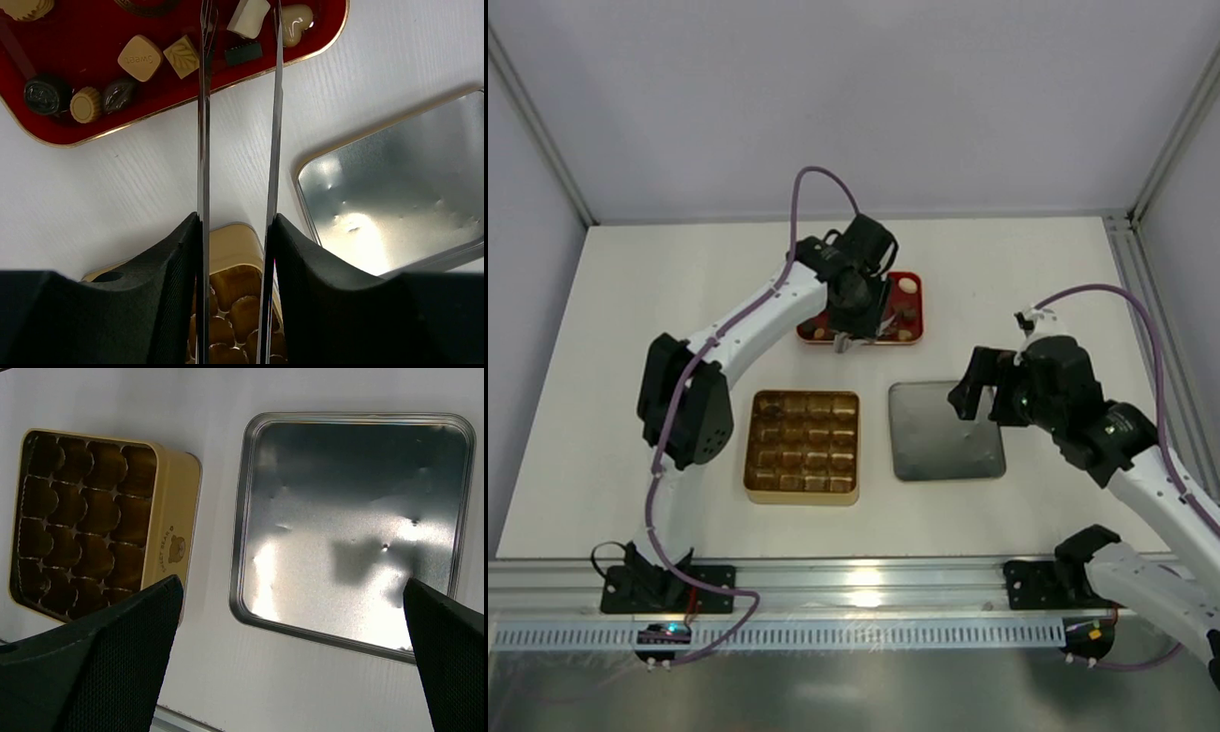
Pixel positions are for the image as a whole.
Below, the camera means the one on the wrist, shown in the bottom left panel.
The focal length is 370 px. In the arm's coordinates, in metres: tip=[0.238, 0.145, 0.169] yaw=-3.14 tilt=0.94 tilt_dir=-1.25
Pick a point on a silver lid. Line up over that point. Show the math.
Silver lid: pixel (353, 522)
Where the gripper would land: (371, 564)
Offset right in the image ≈ -0.015 m
Offset up in the image ≈ 0.032 m
Image right, in the arm's axes = (cos(yaw), sin(yaw)) = (cos(-3.14), sin(-3.14)) = (-1.000, -0.002)
Image up, in the arm's axes = (-sin(yaw), cos(yaw)) = (0.002, -1.000)
Move = offset right * image right + offset up * image up = -0.015 * (-1.000, -0.002) + 0.032 * (0.002, -1.000) = (0.015, -0.032) m
New position = tip + move = (0.238, 0.145) + (0.015, -0.032) = (0.253, 0.113) m
Distance to move = sqrt(0.015^2 + (-0.032)^2) = 0.035 m
Lined up before moving (within 0.02 m)? 0.035 >= 0.02, so no
